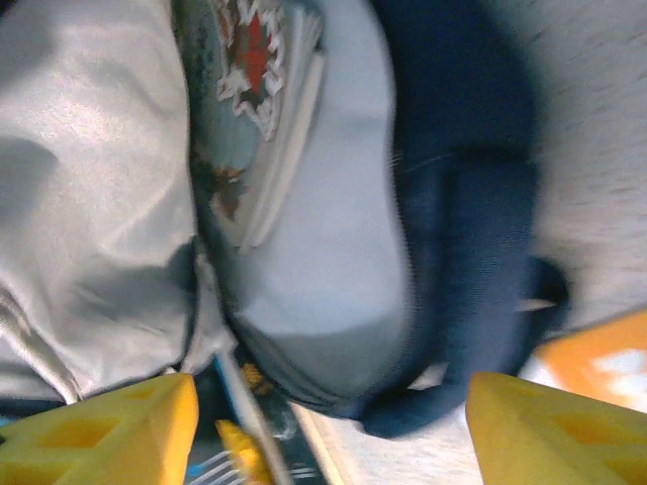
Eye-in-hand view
Prompt: camera-to-point at x=226, y=403 minus camera-to-point at x=81, y=108?
[a] 10.7 in
[b] 19.7 in
Response: b

Prompt: what is distance of the point at x=549, y=413 to the camera
[a] 1.3 in
[b] 5.5 in
[c] 2.7 in
Response: c

Prompt: camera to the point at x=435, y=440 distance pls
[a] 18.5 in
[b] 10.7 in
[c] 32.2 in
[d] 6.2 in
Response: b

Prompt: distance camera the point at x=227, y=35
[a] 9.8 in
[b] 18.0 in
[c] 33.1 in
[d] 61.1 in
Response: a

Prompt: Who's farther from the camera here, the point at x=467, y=454 or the point at x=100, y=414?
[a] the point at x=100, y=414
[b] the point at x=467, y=454
Response: b

Prompt: Can you estimate how far the point at x=227, y=35 is from the point at x=81, y=108?
[a] 2.4 in
[b] 3.9 in
Response: b

